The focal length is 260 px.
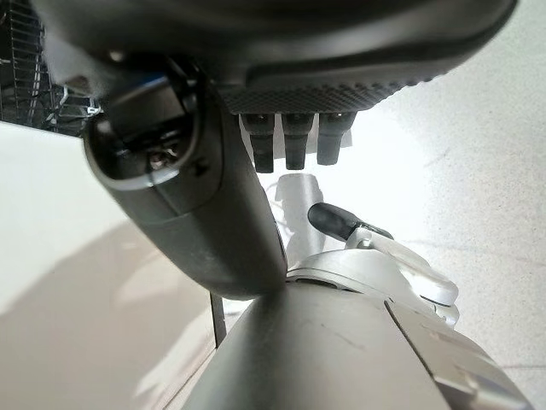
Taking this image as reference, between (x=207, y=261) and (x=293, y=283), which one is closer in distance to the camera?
(x=207, y=261)

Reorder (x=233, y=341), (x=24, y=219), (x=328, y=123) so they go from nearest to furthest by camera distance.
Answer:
1. (x=233, y=341)
2. (x=328, y=123)
3. (x=24, y=219)

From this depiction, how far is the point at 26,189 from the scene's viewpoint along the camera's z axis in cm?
28.7

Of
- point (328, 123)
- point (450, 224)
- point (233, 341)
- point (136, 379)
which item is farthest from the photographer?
point (450, 224)

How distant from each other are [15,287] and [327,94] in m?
0.356

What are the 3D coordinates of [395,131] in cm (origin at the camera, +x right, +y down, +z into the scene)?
(27.1, -18.2, 56.9)

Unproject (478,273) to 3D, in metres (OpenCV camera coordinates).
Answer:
(0.431, 0.126, 0.540)

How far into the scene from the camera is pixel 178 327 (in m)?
0.517

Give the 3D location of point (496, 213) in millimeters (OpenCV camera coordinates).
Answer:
(461, -1, 529)

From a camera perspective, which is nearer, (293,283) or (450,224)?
(293,283)

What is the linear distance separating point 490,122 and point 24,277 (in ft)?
2.610

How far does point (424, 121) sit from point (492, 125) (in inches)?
5.03

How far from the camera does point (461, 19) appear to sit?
0.142 feet

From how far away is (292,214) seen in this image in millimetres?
652

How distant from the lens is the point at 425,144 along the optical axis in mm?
554

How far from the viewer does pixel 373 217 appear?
1.911ft

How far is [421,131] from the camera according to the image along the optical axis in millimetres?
556

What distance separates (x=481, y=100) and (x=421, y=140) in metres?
0.134

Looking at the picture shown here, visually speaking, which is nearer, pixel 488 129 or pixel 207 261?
pixel 207 261

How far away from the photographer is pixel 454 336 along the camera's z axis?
0.315ft

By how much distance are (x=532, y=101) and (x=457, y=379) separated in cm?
69.7

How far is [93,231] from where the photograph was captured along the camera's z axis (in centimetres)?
36.2

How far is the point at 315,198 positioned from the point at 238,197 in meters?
0.579
